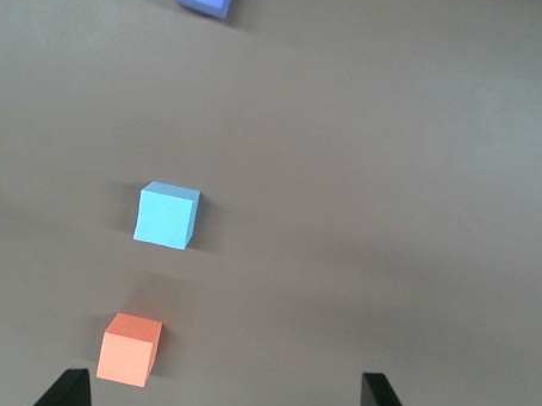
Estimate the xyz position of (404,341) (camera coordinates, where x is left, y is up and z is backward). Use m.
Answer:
(-0.181, -0.188, -0.623)

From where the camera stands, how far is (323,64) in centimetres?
54.8

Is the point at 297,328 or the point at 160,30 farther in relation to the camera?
the point at 297,328

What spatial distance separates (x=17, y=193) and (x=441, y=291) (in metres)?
0.559

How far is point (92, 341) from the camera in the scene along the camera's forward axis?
61.0 cm

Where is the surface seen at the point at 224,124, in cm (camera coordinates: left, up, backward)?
(5.6, 9.4, -55.8)

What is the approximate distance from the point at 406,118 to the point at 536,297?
0.988ft

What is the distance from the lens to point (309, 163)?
1.872 feet

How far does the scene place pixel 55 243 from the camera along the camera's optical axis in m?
0.581

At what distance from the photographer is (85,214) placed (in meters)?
0.575

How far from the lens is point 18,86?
54.1 centimetres

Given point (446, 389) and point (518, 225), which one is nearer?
point (518, 225)

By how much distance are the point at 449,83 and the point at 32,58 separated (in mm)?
494

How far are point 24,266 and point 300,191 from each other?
37.0 centimetres

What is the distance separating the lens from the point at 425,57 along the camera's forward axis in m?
0.550

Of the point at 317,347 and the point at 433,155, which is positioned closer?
the point at 433,155

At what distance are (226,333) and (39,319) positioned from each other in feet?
0.822

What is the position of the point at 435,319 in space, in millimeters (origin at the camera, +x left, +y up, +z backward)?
(-220, -157, -617)

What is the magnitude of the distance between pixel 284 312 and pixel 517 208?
328 millimetres

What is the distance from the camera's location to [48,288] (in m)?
0.593

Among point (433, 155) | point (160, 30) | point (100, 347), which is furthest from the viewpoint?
point (100, 347)

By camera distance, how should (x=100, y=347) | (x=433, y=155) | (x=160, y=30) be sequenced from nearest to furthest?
(x=160, y=30), (x=433, y=155), (x=100, y=347)

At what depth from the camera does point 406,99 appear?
0.559m
